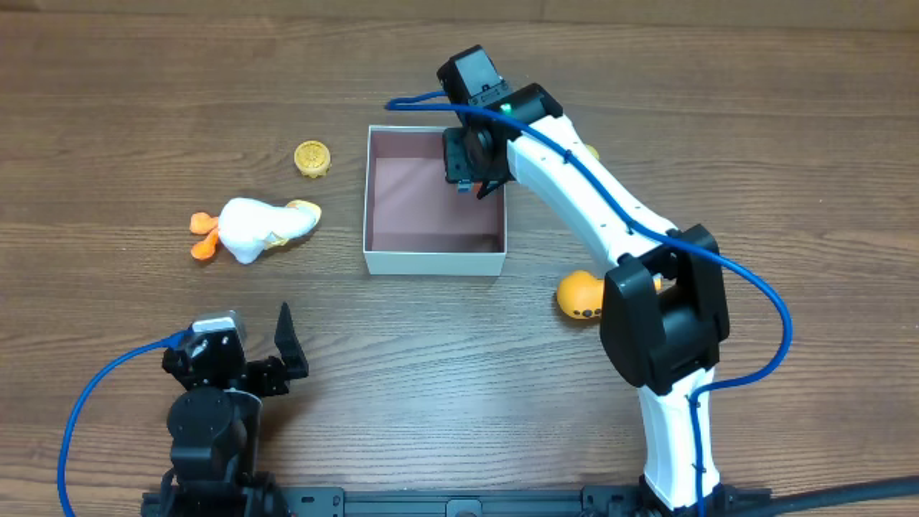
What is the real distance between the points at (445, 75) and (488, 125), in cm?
11.0
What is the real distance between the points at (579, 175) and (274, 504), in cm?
46.6
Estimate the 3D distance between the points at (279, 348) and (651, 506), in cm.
44.1
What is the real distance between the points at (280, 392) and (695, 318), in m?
0.45
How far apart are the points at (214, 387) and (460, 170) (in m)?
0.38
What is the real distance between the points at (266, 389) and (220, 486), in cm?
13.5
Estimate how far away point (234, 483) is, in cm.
61.1
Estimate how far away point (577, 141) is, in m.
0.60
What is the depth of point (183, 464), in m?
0.57
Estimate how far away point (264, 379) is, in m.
0.71
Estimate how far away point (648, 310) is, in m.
0.51
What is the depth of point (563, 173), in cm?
57.9
